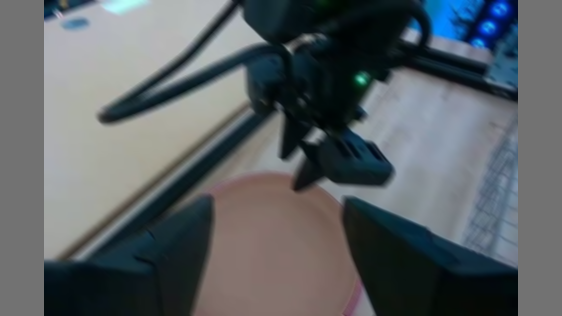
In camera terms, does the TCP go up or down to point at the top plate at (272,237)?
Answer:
Down
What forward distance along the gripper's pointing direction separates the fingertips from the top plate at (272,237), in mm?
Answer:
204mm
